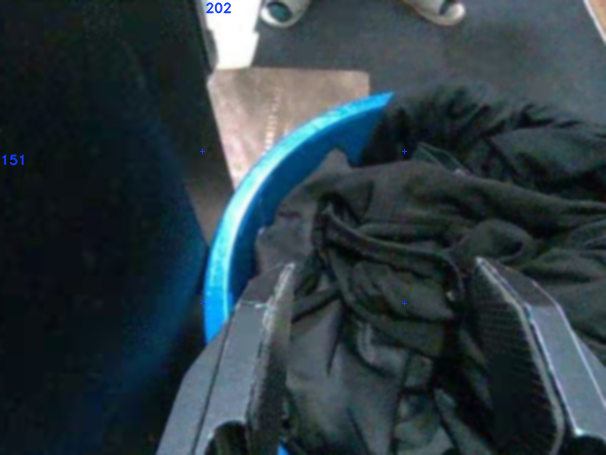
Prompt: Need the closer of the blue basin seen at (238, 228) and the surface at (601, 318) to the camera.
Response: The surface at (601, 318)

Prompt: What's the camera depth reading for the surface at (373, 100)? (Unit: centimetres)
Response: 33.6 centimetres

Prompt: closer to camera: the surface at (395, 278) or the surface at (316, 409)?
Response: The surface at (316, 409)

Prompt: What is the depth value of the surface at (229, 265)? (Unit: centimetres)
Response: 26.1 centimetres

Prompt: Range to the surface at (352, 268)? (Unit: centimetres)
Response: 28.3 centimetres

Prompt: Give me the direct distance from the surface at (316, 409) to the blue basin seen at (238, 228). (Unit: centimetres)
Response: 10.3 centimetres

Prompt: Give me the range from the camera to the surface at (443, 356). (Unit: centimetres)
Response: 27.1 centimetres

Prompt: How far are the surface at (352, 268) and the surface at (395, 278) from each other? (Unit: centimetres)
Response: 2.6 centimetres

